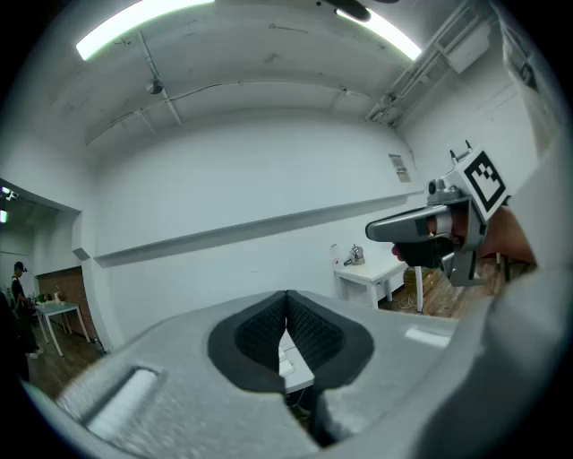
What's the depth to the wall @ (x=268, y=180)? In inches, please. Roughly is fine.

55 inches.

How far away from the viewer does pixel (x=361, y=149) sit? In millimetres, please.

1695 millimetres.

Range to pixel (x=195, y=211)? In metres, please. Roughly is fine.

1.22 metres.

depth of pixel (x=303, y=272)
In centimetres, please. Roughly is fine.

143 centimetres.

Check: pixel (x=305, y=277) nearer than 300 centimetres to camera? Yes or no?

Yes.

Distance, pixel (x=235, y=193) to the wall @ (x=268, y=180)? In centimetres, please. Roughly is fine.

36 centimetres.

